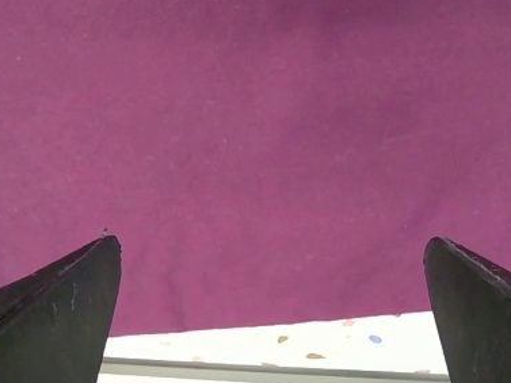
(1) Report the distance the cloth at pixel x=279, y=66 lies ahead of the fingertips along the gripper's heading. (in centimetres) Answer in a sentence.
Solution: It's 9.1cm.
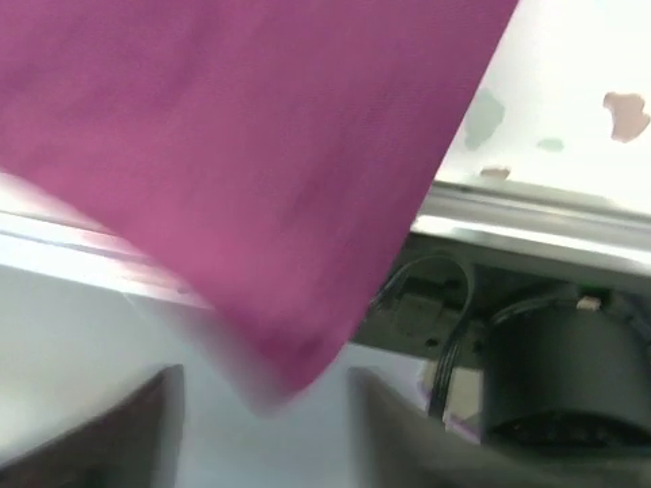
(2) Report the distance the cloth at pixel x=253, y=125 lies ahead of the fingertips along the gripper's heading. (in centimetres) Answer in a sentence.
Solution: It's 10.9cm.
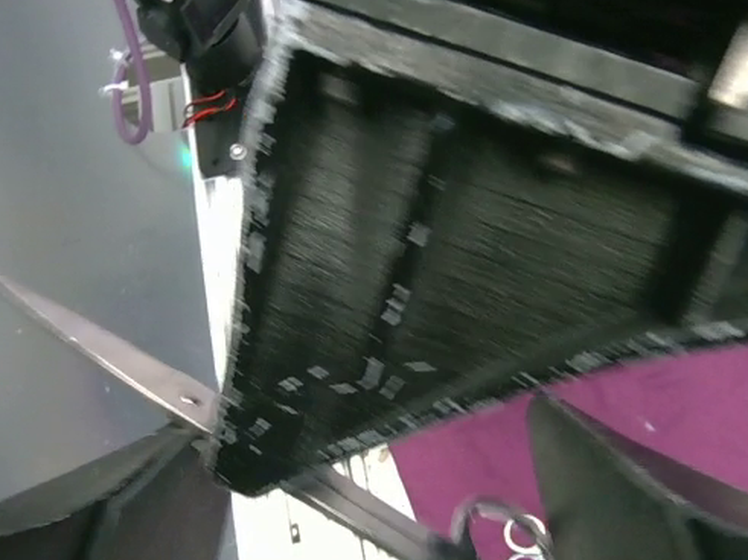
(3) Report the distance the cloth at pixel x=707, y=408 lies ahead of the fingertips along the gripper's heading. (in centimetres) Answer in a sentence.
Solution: It's 15.5cm.
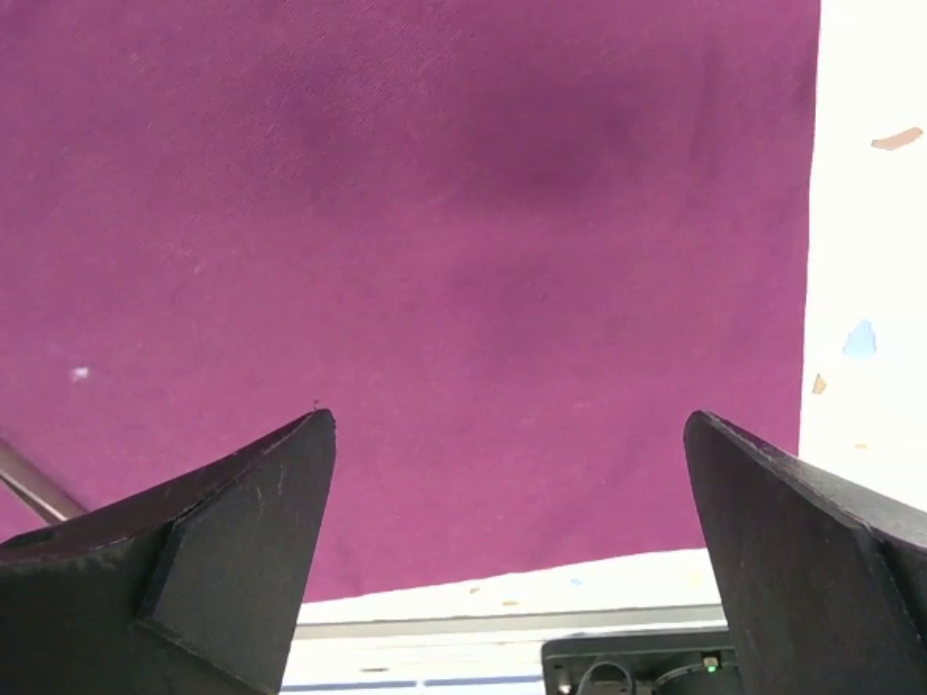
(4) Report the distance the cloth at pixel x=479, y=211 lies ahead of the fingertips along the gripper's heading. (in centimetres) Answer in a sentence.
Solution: It's 7.0cm.
